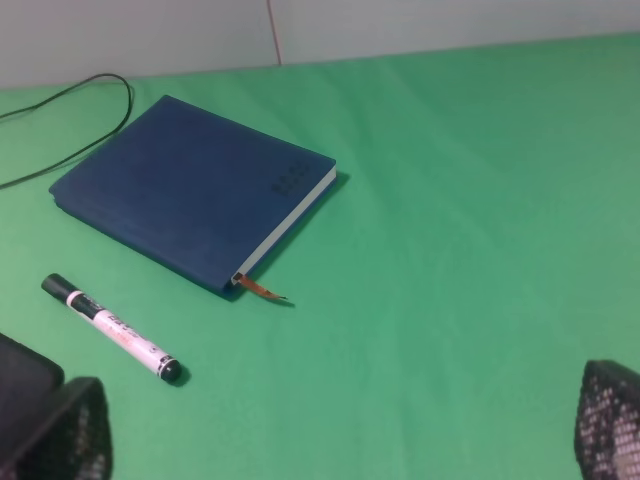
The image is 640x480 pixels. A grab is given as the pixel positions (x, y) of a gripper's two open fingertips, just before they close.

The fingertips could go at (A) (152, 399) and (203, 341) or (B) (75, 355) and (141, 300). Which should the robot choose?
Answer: B

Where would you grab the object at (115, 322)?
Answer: [[90, 345], [129, 310]]

